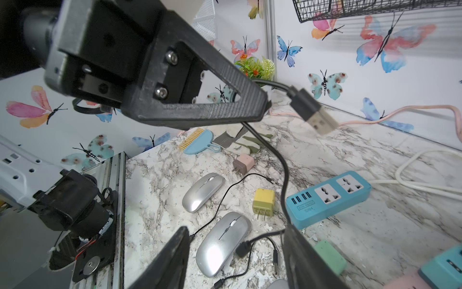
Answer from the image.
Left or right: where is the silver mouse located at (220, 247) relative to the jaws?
The silver mouse located at (220, 247)? left.
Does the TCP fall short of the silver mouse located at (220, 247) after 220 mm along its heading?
no
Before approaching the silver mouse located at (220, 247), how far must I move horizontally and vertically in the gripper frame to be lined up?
Move the gripper 22 mm left and 192 mm down.
